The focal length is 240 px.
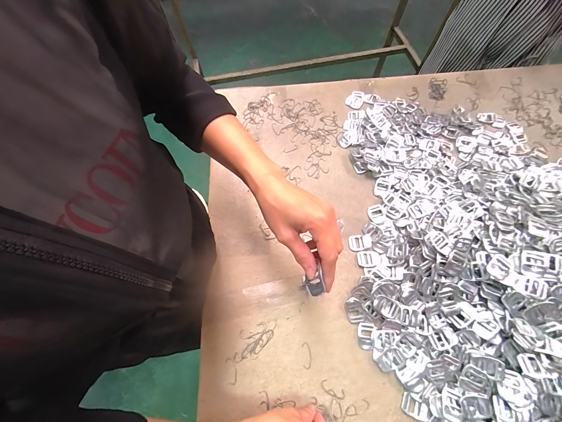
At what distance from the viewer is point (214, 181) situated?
52.0 cm

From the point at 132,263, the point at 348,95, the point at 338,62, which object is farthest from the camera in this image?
the point at 338,62

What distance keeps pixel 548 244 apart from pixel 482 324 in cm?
16.4

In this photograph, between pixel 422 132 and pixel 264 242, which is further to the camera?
pixel 422 132

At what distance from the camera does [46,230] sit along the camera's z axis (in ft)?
0.436

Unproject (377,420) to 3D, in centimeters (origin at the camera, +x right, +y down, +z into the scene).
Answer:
(14.1, 30.7, 35.7)

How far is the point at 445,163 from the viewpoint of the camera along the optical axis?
1.702 feet

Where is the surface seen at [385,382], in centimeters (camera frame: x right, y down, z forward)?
(16.0, 26.2, 37.3)

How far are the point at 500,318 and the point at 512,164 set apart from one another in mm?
319

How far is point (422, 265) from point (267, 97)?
0.506m

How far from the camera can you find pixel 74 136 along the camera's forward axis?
0.153 metres

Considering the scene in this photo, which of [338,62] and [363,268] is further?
[338,62]

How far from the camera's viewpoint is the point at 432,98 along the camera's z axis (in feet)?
1.997

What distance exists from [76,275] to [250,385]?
340mm

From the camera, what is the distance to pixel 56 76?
145 millimetres

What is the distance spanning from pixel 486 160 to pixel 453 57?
646 mm

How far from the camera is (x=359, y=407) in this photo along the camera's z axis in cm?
36.2

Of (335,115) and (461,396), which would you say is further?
(335,115)

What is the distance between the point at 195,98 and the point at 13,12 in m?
0.177

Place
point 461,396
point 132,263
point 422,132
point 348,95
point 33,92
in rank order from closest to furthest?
point 33,92 < point 132,263 < point 461,396 < point 422,132 < point 348,95

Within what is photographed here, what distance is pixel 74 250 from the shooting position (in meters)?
0.142

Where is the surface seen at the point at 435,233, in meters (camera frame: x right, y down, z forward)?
(0.263, 0.038, 0.413)

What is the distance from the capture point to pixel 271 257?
1.493ft
